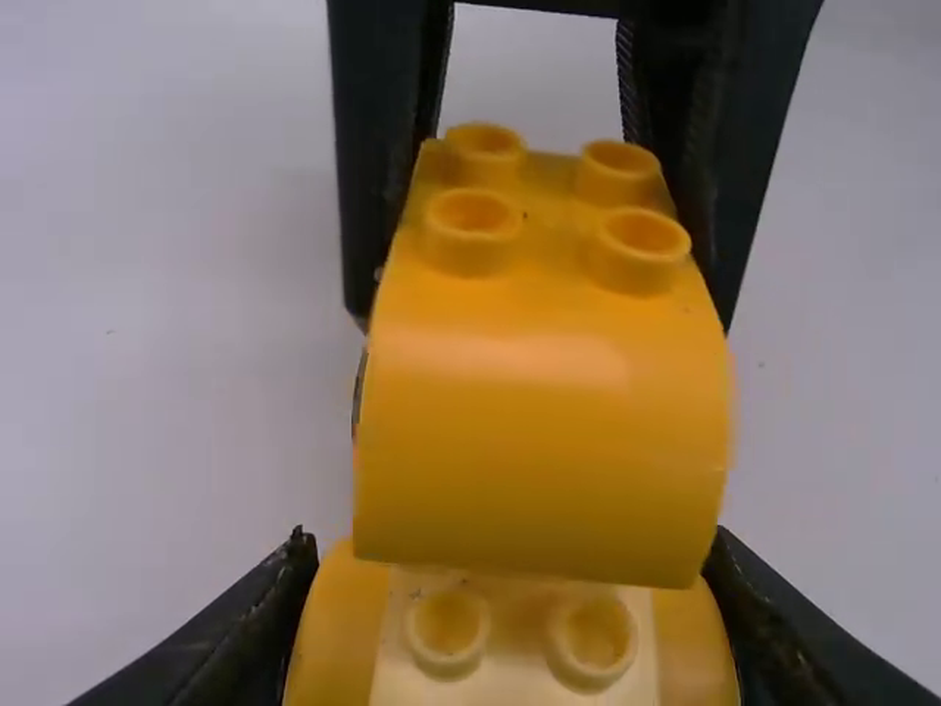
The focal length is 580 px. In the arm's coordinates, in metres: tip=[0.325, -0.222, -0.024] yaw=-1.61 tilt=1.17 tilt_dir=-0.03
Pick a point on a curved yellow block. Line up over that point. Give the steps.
Curved yellow block: at (543, 441)
Going straight down, the gripper lands at: (485, 567)
Gap right in the image ≈ 0.005 m
Gap up in the image ≈ -0.009 m, after correcting for the viewing angle (in raw pixels, the point is above the landing spot)
Image right, in the arm's axes = (cos(yaw), sin(yaw)) = (cos(-1.61), sin(-1.61)) = (-0.039, -0.999)
Image up, in the arm's axes = (-sin(yaw), cos(yaw)) = (0.999, -0.039)
Move = gap right × image right + gap up × image up = 0.005 × (-0.039, -0.999) + (-0.009) × (0.999, -0.039) = (-0.009, -0.005) m
New position = tip + move = (0.325, -0.222) + (-0.009, -0.005) = (0.316, -0.227) m
Length of the move = √((-0.009)² + (-0.005)²) = 0.010 m
Lined up to begin with (within 0.02 m)? 0.010 < 0.02, so yes
